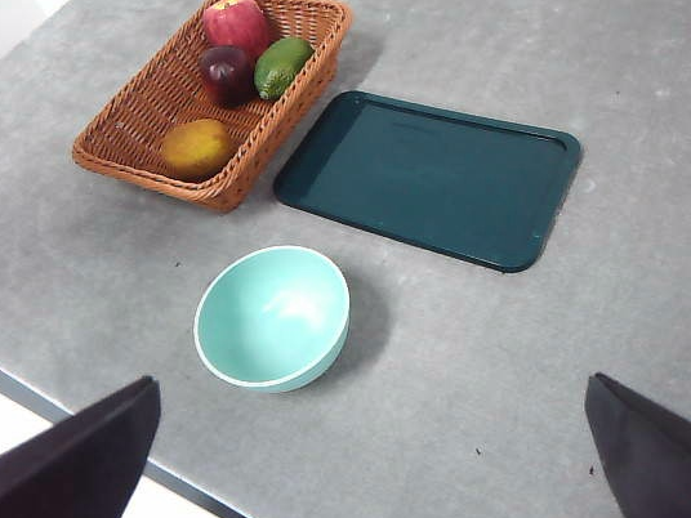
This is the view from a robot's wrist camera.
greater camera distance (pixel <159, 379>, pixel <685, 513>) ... pixel <159, 379>
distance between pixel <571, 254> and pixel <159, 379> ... 35.8 cm
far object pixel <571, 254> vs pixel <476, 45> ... pixel <476, 45>
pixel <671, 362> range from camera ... 40.9 cm
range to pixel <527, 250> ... 47.9 cm
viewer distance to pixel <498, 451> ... 40.1 cm
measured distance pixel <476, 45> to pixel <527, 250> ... 29.1 cm
